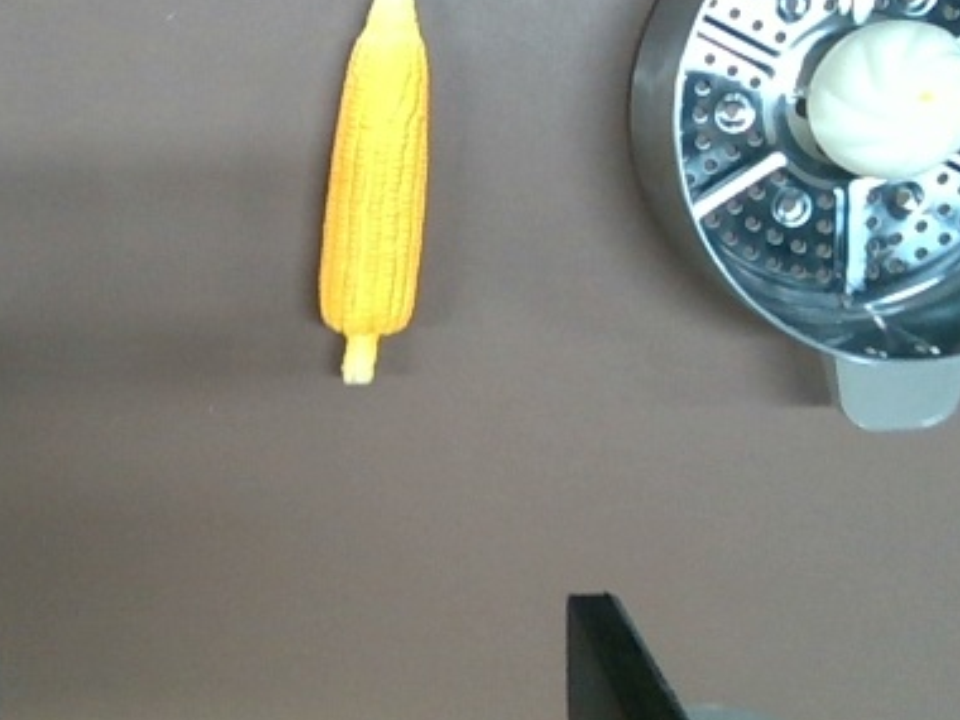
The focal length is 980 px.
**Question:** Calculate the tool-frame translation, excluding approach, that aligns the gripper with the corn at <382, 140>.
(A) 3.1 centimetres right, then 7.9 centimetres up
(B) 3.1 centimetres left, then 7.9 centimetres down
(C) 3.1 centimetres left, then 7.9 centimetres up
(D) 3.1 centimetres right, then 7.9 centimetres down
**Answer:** A

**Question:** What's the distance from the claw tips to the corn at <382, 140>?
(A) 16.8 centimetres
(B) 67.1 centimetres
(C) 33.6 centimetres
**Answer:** C

